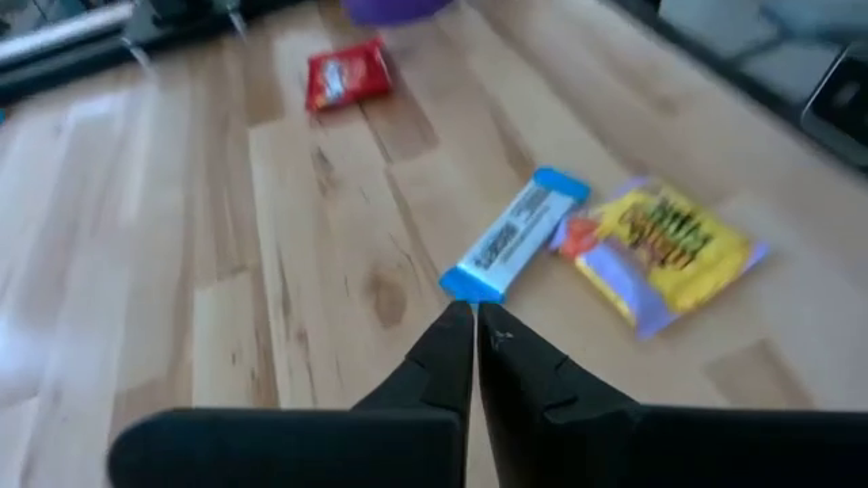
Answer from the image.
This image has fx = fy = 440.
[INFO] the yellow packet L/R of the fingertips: Right.
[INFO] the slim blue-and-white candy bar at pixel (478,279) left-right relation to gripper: Right.
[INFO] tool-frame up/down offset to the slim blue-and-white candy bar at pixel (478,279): 3.5 cm down.
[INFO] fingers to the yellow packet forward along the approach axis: 9.7 cm.
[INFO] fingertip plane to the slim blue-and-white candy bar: 10.5 cm.
